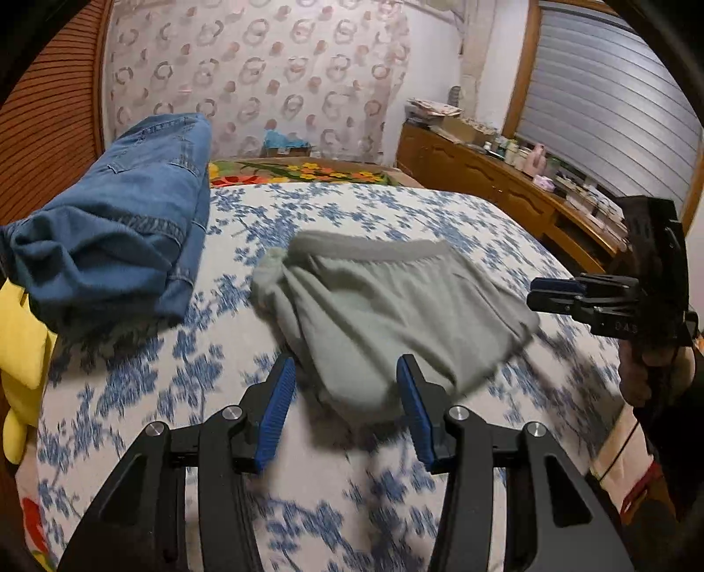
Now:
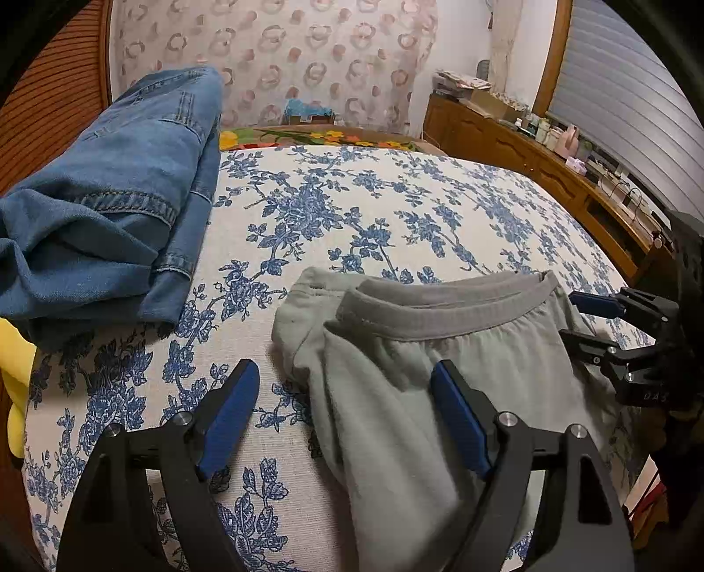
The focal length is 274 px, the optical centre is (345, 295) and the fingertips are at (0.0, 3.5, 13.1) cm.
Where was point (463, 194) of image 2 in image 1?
[414, 218]
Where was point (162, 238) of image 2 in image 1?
[175, 254]
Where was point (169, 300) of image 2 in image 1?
[178, 300]
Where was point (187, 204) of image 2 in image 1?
[189, 231]
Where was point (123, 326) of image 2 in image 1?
[141, 319]
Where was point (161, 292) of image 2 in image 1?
[173, 293]
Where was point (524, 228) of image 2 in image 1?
[470, 243]
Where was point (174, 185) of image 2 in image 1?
[183, 216]
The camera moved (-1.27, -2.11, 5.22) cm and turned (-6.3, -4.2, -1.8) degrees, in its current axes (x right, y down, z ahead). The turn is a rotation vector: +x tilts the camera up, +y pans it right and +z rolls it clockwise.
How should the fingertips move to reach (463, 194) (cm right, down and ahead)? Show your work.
Same point in image 1: (414, 218)
Lens distortion: too large to triangulate
Estimated depth ≈ 27.2 cm
Right of the camera ≈ 13.3 cm
Down from the camera ≈ -11.4 cm
From the fingertips = (right, down, depth) - fingertips = (13.3, -11.4, 27.2) - (0.0, 3.5, 13.1) = (13.3, -14.9, 14.1) cm
Between the fingers? no
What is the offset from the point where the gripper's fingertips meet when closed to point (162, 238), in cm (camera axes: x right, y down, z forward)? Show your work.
Same point in image 1: (175, 254)
Lens distortion: noticeable, but triangulation still works here
Without the rotation = (175, 254) rotated by (6.3, 4.2, 1.8) degrees = (200, 220)
Parallax in x = 200 - 162 = 38 px
Pixels from centre = 200 - 345 = -145 px
Depth = (focal length × move right - pixels from centre × move ahead) / parallax = (274 × (-1.27) - (-145) × 5.22) / 38 = (-347.98 - (-756.9)) / 38 = 408.92 / 38 = 10.8 cm
Right of the camera ≈ -8.8 cm
Down from the camera ≈ -2.8 cm
From the fingertips = (right, down, depth) - fingertips = (-8.8, -2.8, 10.8) - (0.0, 3.5, 13.1) = (-8.8, -6.3, -2.3) cm
Between the fingers? no
